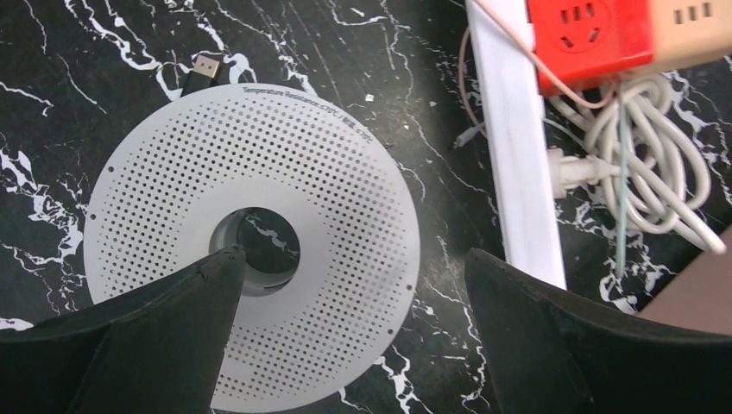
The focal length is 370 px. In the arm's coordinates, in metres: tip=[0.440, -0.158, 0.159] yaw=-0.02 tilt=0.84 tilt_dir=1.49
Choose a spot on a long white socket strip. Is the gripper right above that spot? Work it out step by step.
Long white socket strip: at (512, 99)
Going straight down, the gripper lands at: (347, 234)
Error right in the image ≈ 0.093 m
Error up in the image ≈ 0.077 m
Image right, in the arm's axes = (cos(yaw), sin(yaw)) = (cos(-0.02), sin(-0.02)) = (1.000, -0.020)
Image up, in the arm's axes = (-sin(yaw), cos(yaw)) = (0.020, 1.000)
Move = error right × image right + error up × image up = 0.093 × (1.000, -0.020) + 0.077 × (0.020, 1.000) = (0.095, 0.075) m
Target = tip + move = (0.440, -0.158) + (0.095, 0.075) = (0.535, -0.083) m
Length of the move = √(0.095² + 0.075²) = 0.121 m
Lined up (within 0.02 m)? 0.121 ≥ 0.02, so no
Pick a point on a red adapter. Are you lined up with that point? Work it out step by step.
Red adapter: at (593, 34)
Going straight down, the gripper lands at: (347, 234)
Error right in the image ≈ 0.141 m
Error up in the image ≈ 0.116 m
Image right, in the arm's axes = (cos(yaw), sin(yaw)) = (cos(-0.02), sin(-0.02)) = (1.000, -0.020)
Image up, in the arm's axes = (-sin(yaw), cos(yaw)) = (0.020, 1.000)
Move = error right × image right + error up × image up = 0.141 × (1.000, -0.020) + 0.116 × (0.020, 1.000) = (0.143, 0.113) m
Target = tip + move = (0.440, -0.158) + (0.143, 0.113) = (0.583, -0.045) m
Length of the move = √(0.143² + 0.113²) = 0.182 m
Lined up (within 0.02 m)? 0.182 ≥ 0.02, so no
